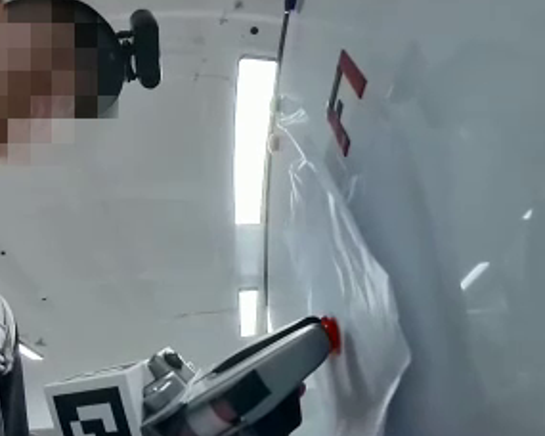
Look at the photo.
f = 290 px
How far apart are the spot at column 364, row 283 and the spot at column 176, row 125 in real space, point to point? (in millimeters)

about 2393 millimeters

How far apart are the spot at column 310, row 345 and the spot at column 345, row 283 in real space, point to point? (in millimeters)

about 59 millimeters

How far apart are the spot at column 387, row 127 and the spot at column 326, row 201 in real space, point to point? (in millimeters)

about 74 millimeters

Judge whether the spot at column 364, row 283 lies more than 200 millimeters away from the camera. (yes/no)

no

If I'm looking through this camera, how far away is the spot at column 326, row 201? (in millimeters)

about 191 millimeters

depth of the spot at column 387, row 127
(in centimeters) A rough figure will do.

about 12 centimeters

